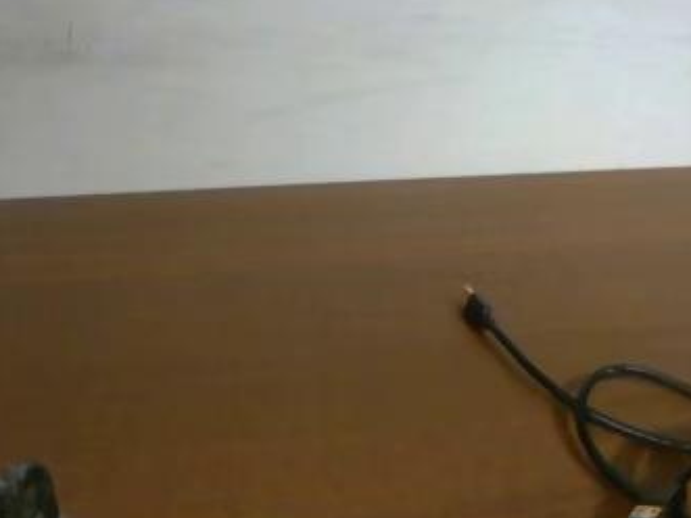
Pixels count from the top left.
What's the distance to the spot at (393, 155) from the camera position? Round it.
~25 in

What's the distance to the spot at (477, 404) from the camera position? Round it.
~14 in

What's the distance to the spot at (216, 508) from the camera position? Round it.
~12 in

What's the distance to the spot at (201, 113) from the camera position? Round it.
~24 in

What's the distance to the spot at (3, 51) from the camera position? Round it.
~23 in

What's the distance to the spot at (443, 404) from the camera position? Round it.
~14 in

